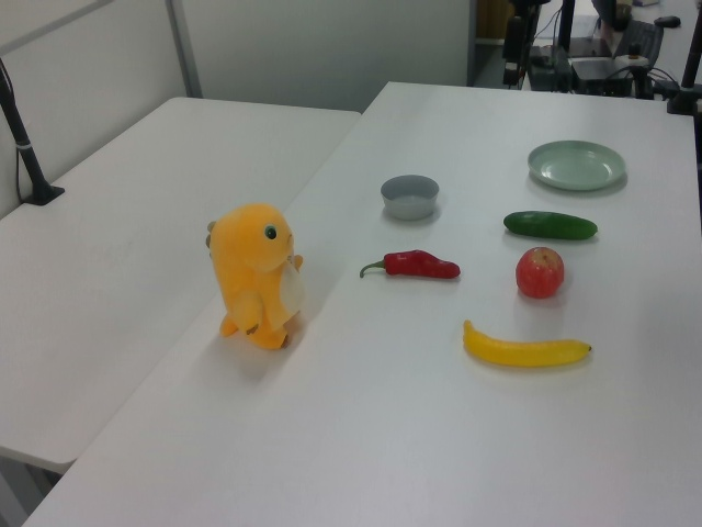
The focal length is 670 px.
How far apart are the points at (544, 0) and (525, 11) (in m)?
0.030
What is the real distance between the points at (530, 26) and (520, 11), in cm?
3.1
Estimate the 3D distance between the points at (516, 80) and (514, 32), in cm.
8.0
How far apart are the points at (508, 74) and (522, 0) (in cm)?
10.5
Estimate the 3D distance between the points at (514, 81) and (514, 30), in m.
0.085
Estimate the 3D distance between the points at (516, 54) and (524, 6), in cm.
6.9
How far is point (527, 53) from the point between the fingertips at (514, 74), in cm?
4.9
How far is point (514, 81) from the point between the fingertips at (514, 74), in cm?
5.1
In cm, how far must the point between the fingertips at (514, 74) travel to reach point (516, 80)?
5.1
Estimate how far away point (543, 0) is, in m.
0.973
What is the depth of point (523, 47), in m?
1.002
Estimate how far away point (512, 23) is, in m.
0.964
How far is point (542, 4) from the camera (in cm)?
97.6
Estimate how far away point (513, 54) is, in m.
0.984
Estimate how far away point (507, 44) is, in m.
0.979
